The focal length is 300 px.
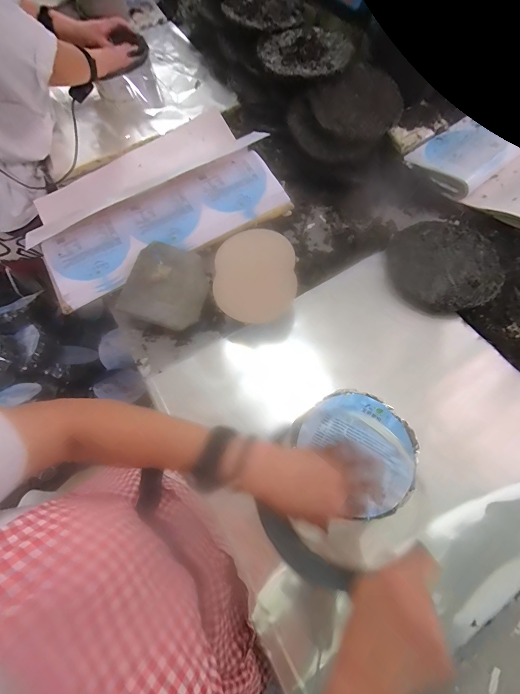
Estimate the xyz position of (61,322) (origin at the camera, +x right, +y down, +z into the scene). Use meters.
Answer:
(-0.647, -0.079, 0.980)

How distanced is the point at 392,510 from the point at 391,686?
0.165 m

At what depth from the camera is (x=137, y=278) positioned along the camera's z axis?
0.552m

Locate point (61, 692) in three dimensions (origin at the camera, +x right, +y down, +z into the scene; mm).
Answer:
(-95, 165, 144)

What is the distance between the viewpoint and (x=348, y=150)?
0.627 meters

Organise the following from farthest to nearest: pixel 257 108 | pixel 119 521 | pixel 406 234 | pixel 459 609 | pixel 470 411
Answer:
pixel 257 108 → pixel 406 234 → pixel 470 411 → pixel 459 609 → pixel 119 521

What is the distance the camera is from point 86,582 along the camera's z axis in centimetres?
17.8

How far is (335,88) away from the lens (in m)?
0.627

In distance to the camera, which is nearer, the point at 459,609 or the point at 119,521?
the point at 119,521

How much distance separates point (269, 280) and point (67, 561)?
1.409 feet

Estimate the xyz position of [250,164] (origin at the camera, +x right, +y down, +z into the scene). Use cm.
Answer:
(-2.1, -39.3, 64.8)

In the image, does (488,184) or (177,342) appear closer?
(177,342)

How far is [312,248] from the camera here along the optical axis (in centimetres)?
62.1

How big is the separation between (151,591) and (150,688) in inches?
1.81

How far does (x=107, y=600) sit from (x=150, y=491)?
19.6 cm

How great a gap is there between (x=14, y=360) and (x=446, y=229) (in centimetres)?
108.8

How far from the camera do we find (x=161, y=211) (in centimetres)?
61.7

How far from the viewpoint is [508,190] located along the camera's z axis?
0.624 m

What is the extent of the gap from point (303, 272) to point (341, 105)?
36.1 cm

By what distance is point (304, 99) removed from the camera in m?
0.632

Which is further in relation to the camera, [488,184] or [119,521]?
[488,184]

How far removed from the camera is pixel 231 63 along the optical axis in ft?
2.383

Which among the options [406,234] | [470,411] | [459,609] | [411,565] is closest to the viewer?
[411,565]
